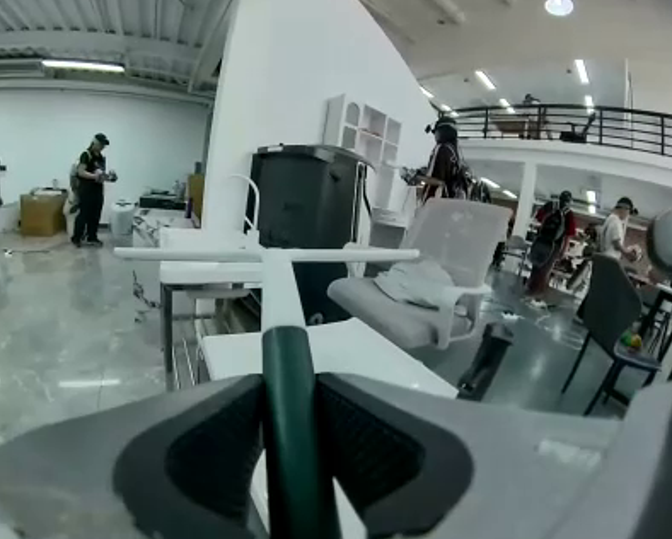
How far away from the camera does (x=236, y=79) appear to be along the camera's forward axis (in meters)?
1.16

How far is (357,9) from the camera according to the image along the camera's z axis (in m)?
2.25

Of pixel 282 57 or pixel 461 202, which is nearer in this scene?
pixel 461 202

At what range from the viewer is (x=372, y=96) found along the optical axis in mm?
2768

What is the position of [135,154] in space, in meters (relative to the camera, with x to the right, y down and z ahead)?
(-3.205, -1.867, 3.105)

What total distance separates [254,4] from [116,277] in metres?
2.65

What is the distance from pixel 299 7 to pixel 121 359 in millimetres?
3389

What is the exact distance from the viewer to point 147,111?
2976mm

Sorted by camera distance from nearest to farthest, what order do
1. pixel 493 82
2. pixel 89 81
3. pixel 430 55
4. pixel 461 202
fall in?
pixel 461 202
pixel 89 81
pixel 430 55
pixel 493 82

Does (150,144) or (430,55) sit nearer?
(150,144)

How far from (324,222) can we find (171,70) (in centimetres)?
366.3

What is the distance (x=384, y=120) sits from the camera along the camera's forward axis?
2754 millimetres

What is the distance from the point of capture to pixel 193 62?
93.54 inches

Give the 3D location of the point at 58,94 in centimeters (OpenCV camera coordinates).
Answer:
(-414.0, -268.0, 195.5)

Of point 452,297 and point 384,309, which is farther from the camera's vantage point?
point 384,309

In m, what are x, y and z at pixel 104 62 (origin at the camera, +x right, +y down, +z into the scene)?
(-2.794, -2.629, 1.780)

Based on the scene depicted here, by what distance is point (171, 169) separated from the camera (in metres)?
3.53

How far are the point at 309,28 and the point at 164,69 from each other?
2.30m

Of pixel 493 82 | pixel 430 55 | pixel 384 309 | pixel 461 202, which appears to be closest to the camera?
pixel 384 309

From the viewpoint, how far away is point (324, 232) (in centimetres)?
133.3

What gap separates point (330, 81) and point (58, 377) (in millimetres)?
3345

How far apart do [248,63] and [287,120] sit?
1063mm

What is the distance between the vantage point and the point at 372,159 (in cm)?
290.4
